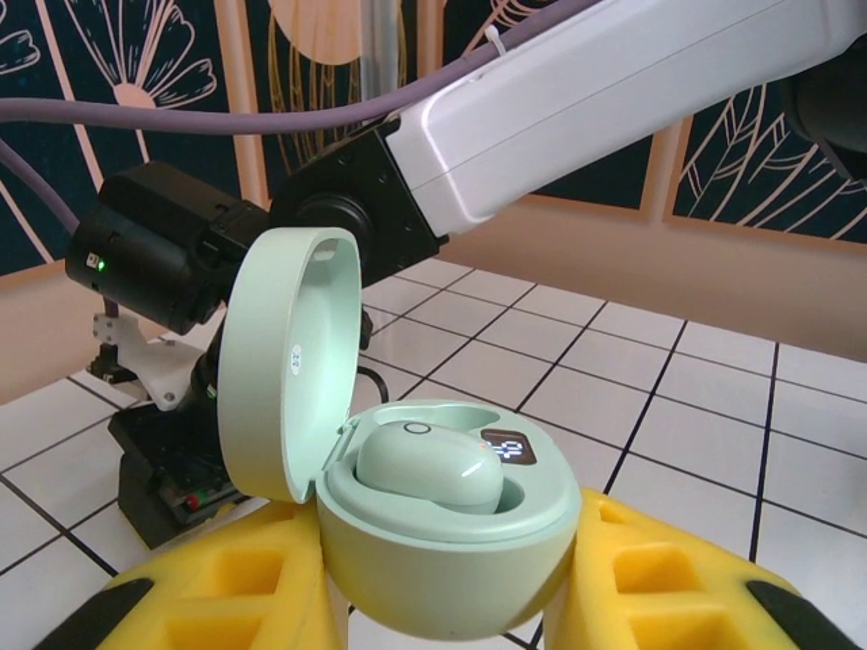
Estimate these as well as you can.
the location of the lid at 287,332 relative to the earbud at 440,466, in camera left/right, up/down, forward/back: 2 cm left, 2 cm up and 1 cm back
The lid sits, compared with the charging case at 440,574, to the left in the photo.
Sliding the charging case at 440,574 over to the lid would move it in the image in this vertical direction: up.
